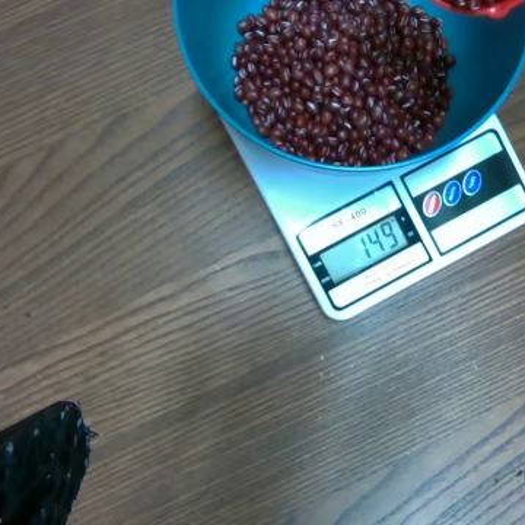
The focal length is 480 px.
the scale located at [435, 219] side relative to gripper (left/right): right
the scale located at [435, 219] depth along approach from the jaw tips: 20.4 cm
